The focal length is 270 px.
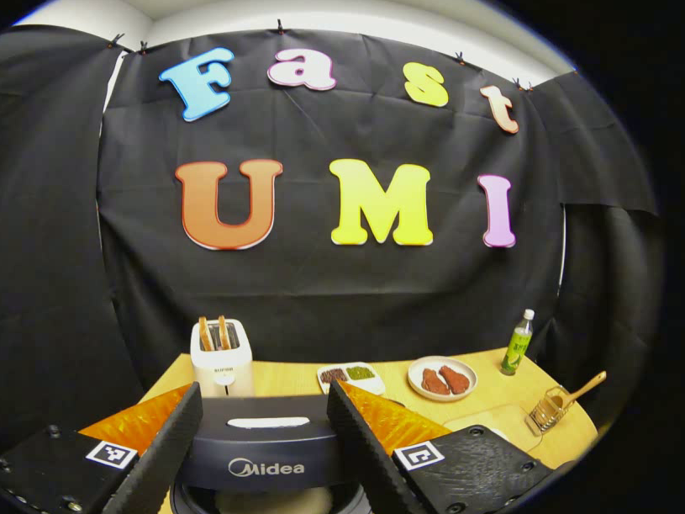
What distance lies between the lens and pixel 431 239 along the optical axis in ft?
2.886

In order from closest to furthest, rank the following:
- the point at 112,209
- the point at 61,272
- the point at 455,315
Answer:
1. the point at 61,272
2. the point at 112,209
3. the point at 455,315

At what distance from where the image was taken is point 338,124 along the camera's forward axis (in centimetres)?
76.8

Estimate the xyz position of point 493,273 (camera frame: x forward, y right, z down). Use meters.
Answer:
(0.921, 0.598, 0.058)

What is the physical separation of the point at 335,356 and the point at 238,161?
0.769m

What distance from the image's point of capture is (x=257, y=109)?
69.7 centimetres

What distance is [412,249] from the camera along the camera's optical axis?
874 millimetres

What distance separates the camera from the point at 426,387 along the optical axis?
0.575m

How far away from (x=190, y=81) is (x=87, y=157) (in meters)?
0.448

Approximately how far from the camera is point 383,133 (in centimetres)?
80.4

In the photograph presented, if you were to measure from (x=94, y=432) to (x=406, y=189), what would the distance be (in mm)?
924

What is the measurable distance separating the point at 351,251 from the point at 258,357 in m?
0.480

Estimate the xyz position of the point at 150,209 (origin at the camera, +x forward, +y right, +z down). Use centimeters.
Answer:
(63.2, -55.5, -17.4)

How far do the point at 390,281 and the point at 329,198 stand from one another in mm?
349

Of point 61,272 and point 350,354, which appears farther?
point 350,354

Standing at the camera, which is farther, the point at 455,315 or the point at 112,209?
the point at 455,315

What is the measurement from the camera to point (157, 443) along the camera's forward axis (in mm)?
54

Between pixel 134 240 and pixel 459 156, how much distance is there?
1.133 m

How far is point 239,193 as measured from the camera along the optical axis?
71.9cm

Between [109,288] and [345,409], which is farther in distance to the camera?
[109,288]

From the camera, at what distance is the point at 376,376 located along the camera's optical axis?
62.7 centimetres

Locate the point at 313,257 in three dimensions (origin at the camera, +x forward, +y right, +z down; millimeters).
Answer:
(799, -85, 3)

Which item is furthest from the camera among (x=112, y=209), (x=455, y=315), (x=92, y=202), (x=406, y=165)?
(x=455, y=315)
